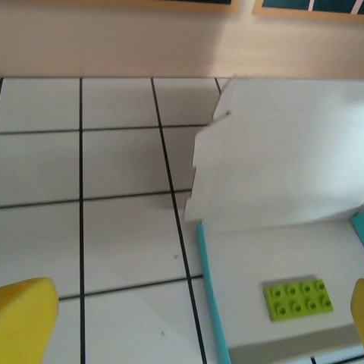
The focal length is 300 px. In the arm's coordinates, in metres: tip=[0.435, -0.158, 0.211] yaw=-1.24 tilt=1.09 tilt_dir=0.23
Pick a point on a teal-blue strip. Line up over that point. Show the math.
Teal-blue strip: at (211, 291)
Spot straight below the gripper: (158, 356)
Error right in the image ≈ 0.045 m
Error up in the image ≈ 0.054 m
Image right, in the arm's axes = (cos(yaw), sin(yaw)) = (cos(-1.24), sin(-1.24)) = (0.325, -0.946)
Image up, in the arm's axes = (-sin(yaw), cos(yaw)) = (0.946, 0.325)
Move = error right × image right + error up × image up = 0.045 × (0.325, -0.946) + 0.054 × (0.946, 0.325) = (0.066, -0.025) m
Target = tip + move = (0.435, -0.158) + (0.066, -0.025) = (0.501, -0.183) m
Distance to move = √(0.066² + (-0.025)²) = 0.071 m
Lined up before the move (within 0.02 m)? 0.071 ≥ 0.02, so no
